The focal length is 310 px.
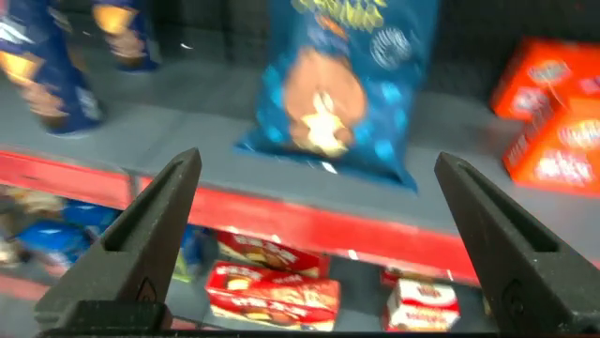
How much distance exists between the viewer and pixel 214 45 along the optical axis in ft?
1.571

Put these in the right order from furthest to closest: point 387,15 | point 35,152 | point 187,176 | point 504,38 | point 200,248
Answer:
point 200,248, point 504,38, point 35,152, point 387,15, point 187,176

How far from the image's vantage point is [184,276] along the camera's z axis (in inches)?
24.27

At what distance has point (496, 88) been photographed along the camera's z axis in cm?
42.2

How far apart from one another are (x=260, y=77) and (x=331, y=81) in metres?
0.221

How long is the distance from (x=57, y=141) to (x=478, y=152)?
0.484 m

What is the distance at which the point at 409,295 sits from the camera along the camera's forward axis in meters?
0.495

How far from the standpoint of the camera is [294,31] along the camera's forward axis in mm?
270

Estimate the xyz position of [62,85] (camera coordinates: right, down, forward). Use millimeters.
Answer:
(-247, -86, 316)

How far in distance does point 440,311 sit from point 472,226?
464 mm

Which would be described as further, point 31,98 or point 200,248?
point 200,248

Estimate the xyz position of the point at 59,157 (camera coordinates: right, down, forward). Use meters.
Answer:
(-0.260, -0.012, 0.330)

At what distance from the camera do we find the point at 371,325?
572mm

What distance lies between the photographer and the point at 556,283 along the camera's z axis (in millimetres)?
68

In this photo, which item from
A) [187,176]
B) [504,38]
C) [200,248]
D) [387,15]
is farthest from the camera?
[200,248]

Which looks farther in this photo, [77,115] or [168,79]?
[168,79]

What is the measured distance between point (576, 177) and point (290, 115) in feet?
0.938

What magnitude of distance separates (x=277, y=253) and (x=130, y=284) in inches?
21.66

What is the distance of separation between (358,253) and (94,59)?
51.8cm

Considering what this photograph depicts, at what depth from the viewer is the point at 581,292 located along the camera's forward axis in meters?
0.066

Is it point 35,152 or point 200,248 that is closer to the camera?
point 35,152

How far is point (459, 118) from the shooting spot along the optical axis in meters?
0.406

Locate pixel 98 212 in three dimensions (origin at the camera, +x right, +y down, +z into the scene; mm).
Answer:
(-388, 85, 588)
